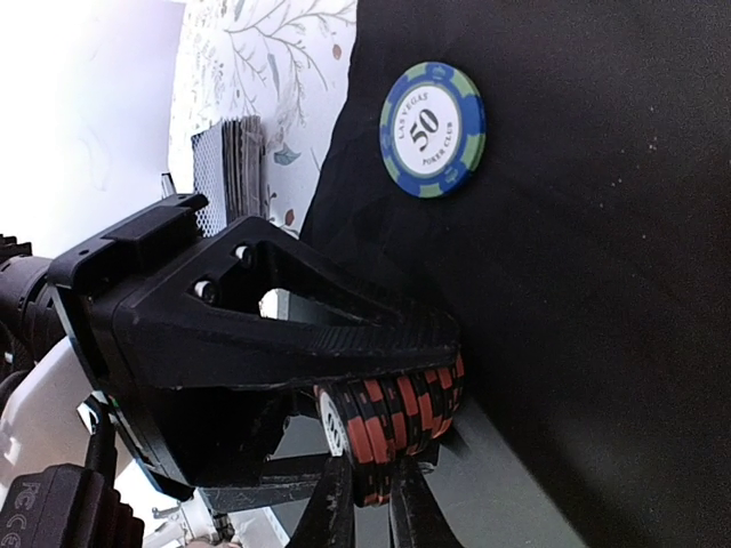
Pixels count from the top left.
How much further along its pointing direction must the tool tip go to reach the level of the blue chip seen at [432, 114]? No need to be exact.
5 cm.
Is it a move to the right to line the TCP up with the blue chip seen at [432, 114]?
Yes.
